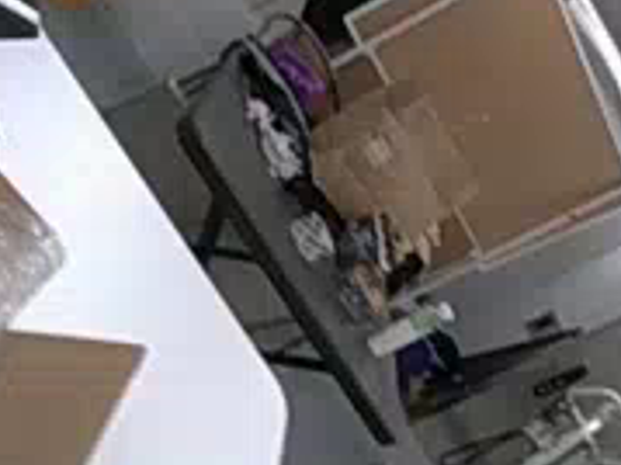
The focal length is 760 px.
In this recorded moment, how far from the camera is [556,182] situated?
362.9 cm

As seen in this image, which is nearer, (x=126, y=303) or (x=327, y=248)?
(x=126, y=303)

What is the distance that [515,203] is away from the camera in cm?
367.8

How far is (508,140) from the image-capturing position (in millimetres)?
3547

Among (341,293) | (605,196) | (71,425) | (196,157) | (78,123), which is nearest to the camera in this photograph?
(71,425)

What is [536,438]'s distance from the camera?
3.478m

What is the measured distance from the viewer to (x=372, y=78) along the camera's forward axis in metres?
3.443

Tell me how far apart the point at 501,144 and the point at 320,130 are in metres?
1.875

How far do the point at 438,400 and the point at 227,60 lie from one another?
3.326 metres

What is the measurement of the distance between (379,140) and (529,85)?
189.8 cm

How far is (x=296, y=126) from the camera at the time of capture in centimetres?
179.0

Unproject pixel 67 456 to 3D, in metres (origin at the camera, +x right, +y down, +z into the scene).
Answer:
(-0.082, 0.077, 0.263)

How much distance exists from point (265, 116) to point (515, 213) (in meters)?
2.361

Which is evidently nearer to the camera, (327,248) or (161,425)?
(161,425)

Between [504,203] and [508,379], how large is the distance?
1.399 meters

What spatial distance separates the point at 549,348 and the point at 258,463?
4.144 metres

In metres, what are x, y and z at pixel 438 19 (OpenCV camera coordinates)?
(0.576, -0.946, 3.333)

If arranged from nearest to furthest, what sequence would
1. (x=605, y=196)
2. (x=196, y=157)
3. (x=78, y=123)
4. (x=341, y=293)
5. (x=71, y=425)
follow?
(x=71, y=425) < (x=78, y=123) < (x=196, y=157) < (x=341, y=293) < (x=605, y=196)

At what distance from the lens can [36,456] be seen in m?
0.264

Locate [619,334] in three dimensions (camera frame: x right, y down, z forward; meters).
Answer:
(1.959, 0.649, 4.594)

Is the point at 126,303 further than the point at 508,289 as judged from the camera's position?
No

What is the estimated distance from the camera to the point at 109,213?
722 mm

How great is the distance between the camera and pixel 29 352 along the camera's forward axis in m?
0.324
